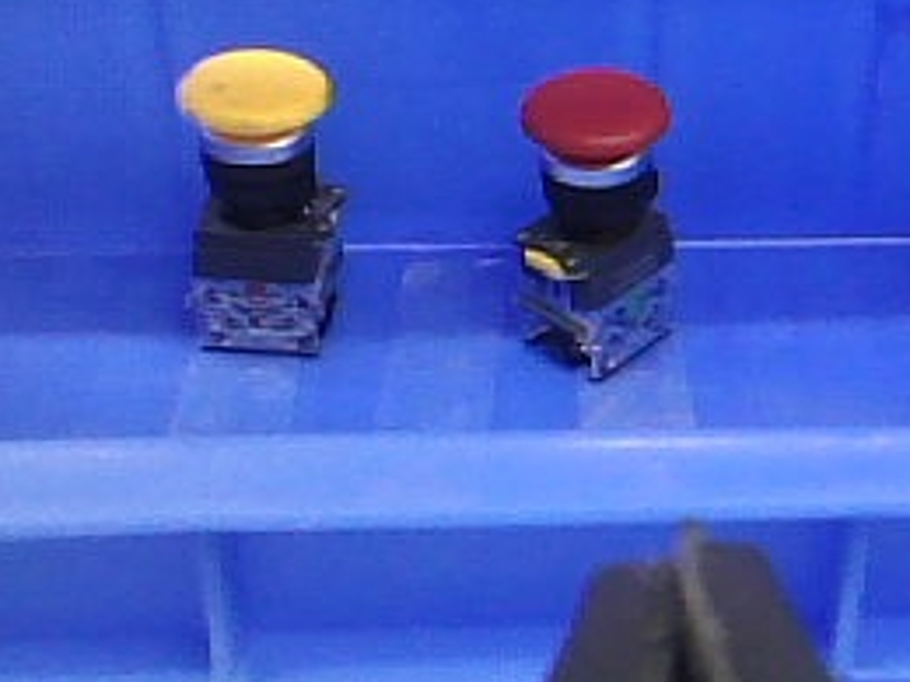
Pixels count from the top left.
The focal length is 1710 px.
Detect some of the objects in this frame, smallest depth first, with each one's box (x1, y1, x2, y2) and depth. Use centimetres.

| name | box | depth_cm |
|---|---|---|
| bottle with orange cap | [518, 66, 676, 378] | 43.3 |
| bottle with orange cap | [178, 49, 346, 357] | 43.6 |

